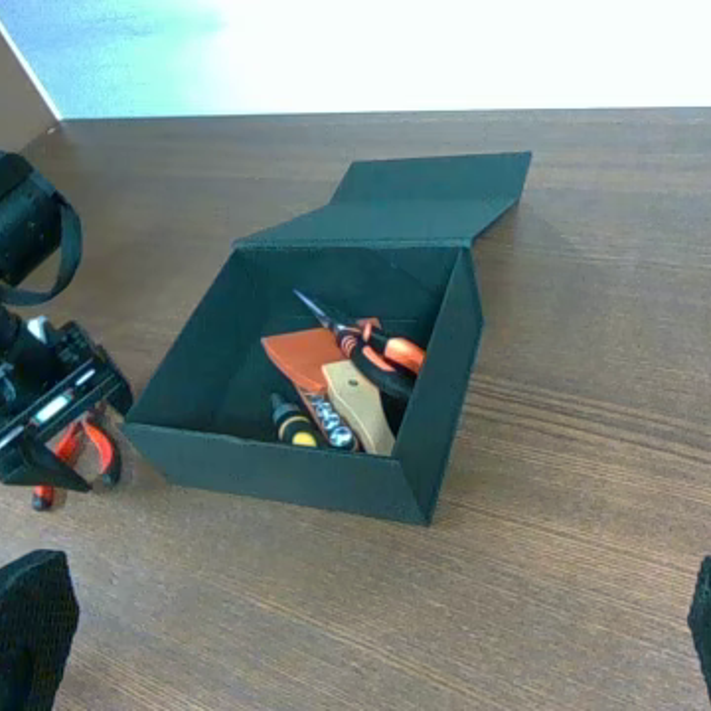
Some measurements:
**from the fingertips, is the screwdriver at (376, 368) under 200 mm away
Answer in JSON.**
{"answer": false}

